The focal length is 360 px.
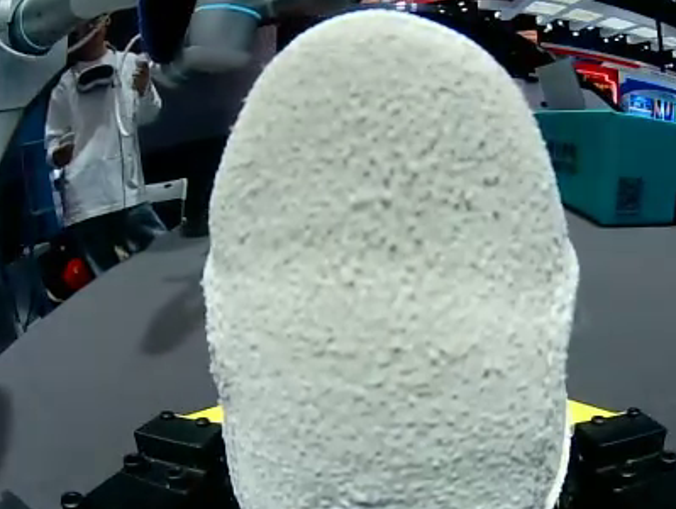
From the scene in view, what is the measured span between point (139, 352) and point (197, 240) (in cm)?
27.0

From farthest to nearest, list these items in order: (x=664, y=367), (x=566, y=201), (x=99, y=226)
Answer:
(x=99, y=226) > (x=566, y=201) > (x=664, y=367)

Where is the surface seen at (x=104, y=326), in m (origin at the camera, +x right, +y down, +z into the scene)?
(-0.200, 0.056, 0.253)

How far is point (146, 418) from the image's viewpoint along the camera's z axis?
15.1cm

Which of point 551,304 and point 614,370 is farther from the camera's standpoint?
point 614,370

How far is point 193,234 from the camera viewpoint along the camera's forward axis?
0.49m

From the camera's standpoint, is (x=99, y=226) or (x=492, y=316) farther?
(x=99, y=226)

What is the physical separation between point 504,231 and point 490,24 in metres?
2.91

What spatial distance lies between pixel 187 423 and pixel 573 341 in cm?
18.9

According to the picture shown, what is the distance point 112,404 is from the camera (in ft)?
0.53

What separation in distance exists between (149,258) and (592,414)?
0.46m

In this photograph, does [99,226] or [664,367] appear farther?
[99,226]

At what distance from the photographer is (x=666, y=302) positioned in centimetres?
17.3

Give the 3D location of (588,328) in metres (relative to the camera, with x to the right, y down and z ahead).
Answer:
(0.147, 0.044, 0.173)

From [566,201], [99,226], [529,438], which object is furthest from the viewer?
[99,226]

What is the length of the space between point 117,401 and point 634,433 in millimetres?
227

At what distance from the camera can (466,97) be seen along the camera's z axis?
4.8 centimetres

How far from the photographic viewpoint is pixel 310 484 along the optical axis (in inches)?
1.93

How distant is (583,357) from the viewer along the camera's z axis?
0.492ft

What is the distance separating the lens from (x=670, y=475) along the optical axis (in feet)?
0.12

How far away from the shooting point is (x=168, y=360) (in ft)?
0.66

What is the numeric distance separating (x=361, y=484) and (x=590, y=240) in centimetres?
36.9

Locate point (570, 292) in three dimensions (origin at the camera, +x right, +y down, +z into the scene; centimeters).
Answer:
(3.7, 0.6, 4.9)
